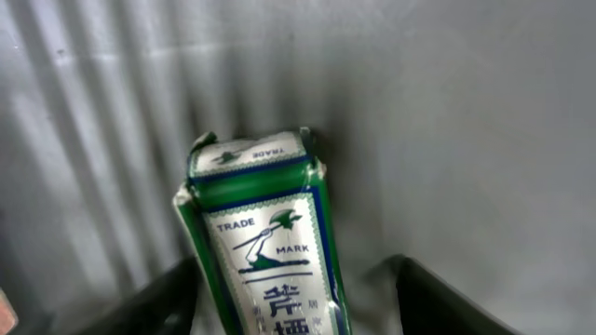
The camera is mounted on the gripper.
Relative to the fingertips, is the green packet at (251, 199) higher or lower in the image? The green packet at (251, 199) is higher in the image.
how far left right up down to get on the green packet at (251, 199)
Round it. The offset is 0.01 metres left and 0.04 metres up.
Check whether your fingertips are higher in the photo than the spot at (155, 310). Yes.
